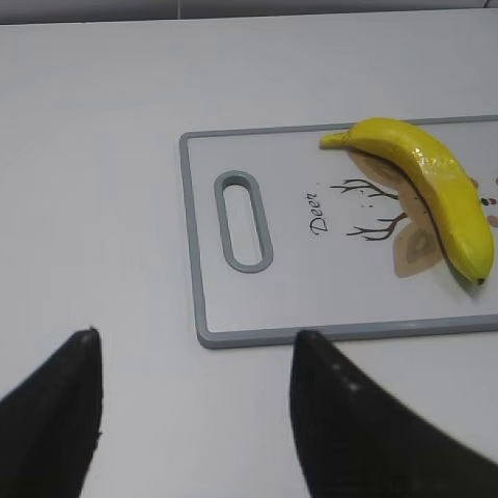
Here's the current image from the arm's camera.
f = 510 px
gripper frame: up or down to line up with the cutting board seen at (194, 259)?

down

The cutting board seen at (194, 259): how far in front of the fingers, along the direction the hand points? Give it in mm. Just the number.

279

